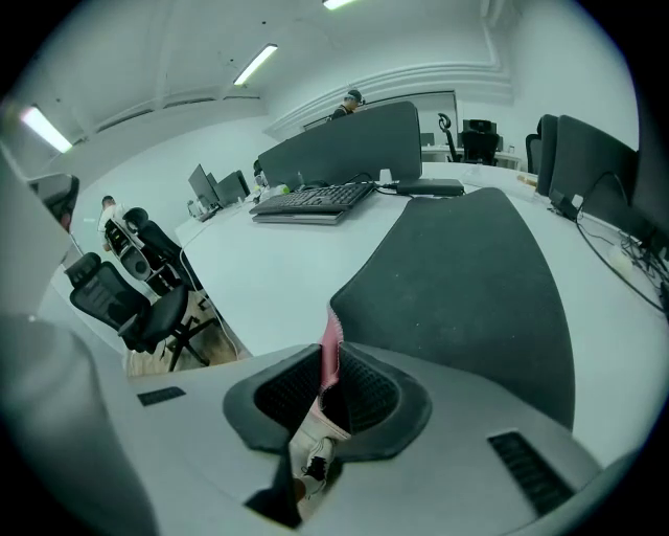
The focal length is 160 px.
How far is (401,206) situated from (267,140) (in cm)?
489.4

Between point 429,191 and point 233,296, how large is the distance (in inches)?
19.87

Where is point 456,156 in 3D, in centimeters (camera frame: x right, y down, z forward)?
(136.2, -119.6, 127.1)

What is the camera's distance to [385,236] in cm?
26.0

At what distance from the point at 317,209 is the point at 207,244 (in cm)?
48.7

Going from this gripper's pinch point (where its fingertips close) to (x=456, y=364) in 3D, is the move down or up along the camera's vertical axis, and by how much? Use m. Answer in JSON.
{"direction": "down", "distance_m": 0.031}

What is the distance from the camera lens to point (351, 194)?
13.28 inches

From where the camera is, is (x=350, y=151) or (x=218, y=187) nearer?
(x=350, y=151)

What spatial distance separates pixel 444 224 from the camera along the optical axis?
23.3 cm

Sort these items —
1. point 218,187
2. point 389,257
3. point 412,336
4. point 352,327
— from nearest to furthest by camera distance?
point 412,336 < point 352,327 < point 389,257 < point 218,187

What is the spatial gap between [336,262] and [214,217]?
134.3 cm

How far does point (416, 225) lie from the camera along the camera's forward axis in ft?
0.84

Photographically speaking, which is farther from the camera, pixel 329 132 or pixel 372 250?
pixel 329 132

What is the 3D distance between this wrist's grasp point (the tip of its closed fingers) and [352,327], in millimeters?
58

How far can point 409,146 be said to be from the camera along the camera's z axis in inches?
14.75

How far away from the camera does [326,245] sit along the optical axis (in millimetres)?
285

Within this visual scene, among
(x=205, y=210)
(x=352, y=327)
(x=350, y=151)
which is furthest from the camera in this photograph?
(x=205, y=210)

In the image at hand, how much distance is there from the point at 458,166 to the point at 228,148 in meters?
4.35

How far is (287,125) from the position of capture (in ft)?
10.43

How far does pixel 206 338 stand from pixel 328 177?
6.215ft

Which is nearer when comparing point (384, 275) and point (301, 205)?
point (384, 275)

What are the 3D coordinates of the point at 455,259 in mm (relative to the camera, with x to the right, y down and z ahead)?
(163, -8, 179)

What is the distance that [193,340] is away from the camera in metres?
1.32

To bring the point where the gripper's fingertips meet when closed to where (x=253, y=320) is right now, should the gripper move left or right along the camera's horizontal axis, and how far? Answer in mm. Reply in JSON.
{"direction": "left", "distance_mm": 98}

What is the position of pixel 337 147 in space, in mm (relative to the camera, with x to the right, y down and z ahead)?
(16, -428, 496)

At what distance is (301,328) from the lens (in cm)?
16.8

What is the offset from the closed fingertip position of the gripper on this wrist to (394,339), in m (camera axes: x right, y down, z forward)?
(0.065, 0.017, 0.029)
